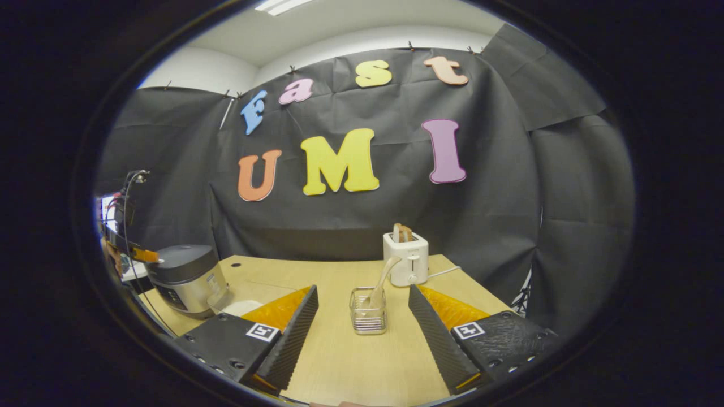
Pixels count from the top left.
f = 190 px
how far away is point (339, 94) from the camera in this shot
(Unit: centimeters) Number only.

75.6

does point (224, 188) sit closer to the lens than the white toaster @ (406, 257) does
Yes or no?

no

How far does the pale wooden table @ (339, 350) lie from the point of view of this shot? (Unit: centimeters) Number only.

29.3

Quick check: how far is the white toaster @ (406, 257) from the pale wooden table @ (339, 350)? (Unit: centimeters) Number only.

35.5

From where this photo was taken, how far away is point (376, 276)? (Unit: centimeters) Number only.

67.4

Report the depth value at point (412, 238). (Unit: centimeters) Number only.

62.5

